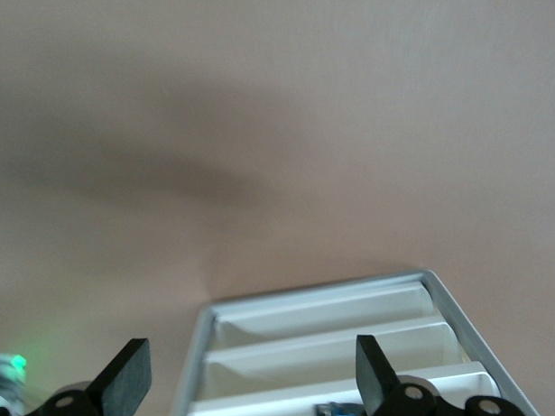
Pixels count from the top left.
Query: Figure out whether the drawer at (283, 398) or point (198, 334) is nearer the camera.
Result: drawer at (283, 398)
Query: Of point (112, 9) and point (226, 389), which one is farther from the camera?
Result: point (226, 389)
Query: Along the viewing direction, how far away is point (482, 60)? Answer in inches.
Result: 13
